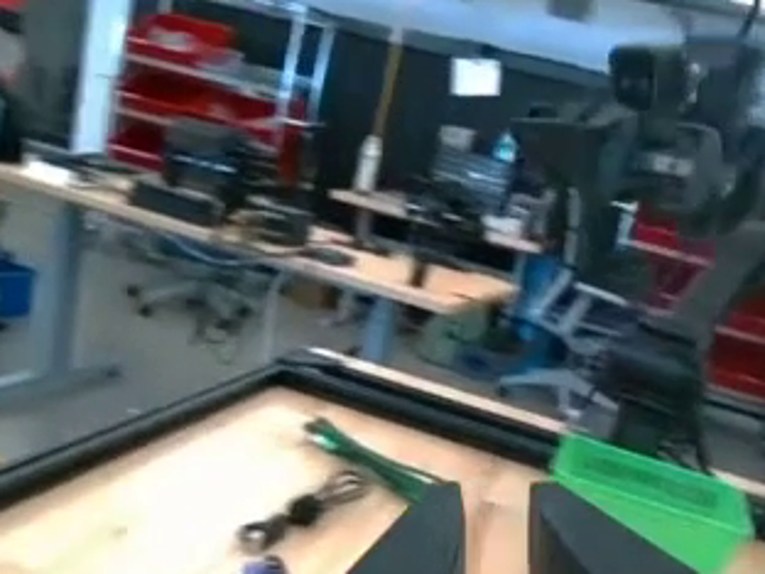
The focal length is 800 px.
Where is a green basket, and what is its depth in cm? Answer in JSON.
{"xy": [685, 521], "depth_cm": 57.2}
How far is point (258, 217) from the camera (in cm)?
214.3
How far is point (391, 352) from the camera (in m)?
2.338
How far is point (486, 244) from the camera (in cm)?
389.6
